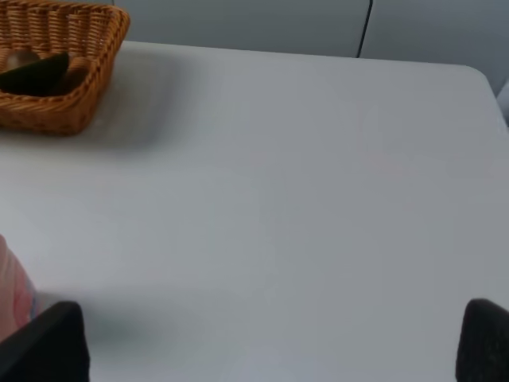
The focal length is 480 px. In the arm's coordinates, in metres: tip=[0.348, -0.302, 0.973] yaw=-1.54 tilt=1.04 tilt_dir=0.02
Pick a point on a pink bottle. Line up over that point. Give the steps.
Pink bottle: pixel (13, 282)
Going straight down, the gripper lands: below the picture
Error right in the picture ≈ -0.170 m
Error up in the picture ≈ 0.111 m
Picture right, in the arm's axes = (cos(yaw), sin(yaw)) = (cos(-1.54), sin(-1.54)) = (0.031, -1.000)
Picture up, in the arm's axes = (-sin(yaw), cos(yaw)) = (1.000, 0.031)
Move = error right * picture right + error up * picture up = -0.170 * (0.031, -1.000) + 0.111 * (1.000, 0.031) = (0.106, 0.173) m
Goal = tip + move = (0.348, -0.302) + (0.106, 0.173) = (0.454, -0.129) m
Length of the move = sqrt(0.106^2 + 0.173^2) = 0.203 m
Lined up already (within 0.02 m)? 0.203 >= 0.02, so no
